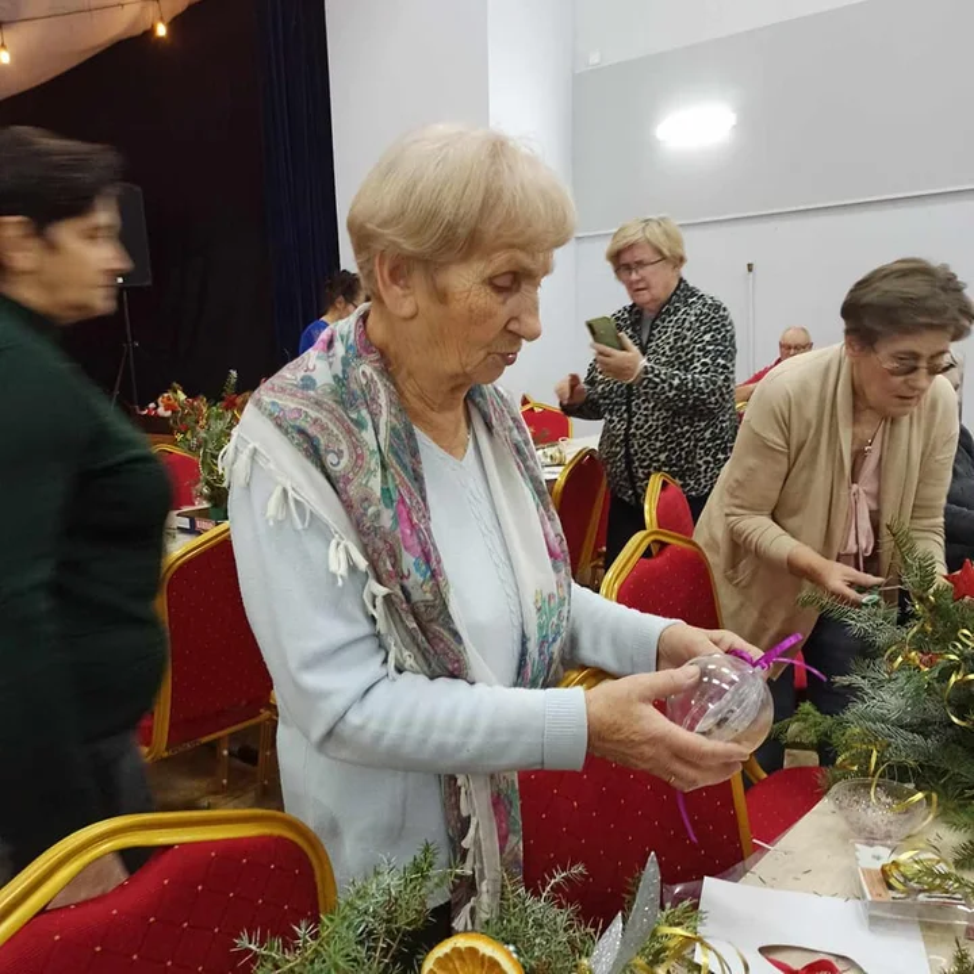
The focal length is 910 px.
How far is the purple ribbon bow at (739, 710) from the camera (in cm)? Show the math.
Opposite edges: (801, 638), (677, 798)
Actual span ~ 23.4 cm
Span in pixels = sqrt((801 - 677)**2 + (798 - 638)**2) = 202 px
Distance = focal length * actual span / span in pixels = 910 * 23.4 / 202 = 105.4 cm
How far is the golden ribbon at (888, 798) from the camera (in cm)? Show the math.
Opposite edges: (870, 749), (934, 814)
Actual span ~ 11.5 cm
Span in pixels = sqrt((934 - 870)**2 + (814 - 749)**2) = 91 px
Distance = focal length * actual span / span in pixels = 910 * 11.5 / 91 = 115.0 cm
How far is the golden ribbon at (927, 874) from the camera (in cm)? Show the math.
Opposite edges: (880, 869), (973, 879)
Actual span ~ 9.8 cm
Span in pixels = sqrt((973 - 880)**2 + (879 - 869)**2) = 94 px
Distance = focal length * actual span / span in pixels = 910 * 9.8 / 94 = 94.9 cm
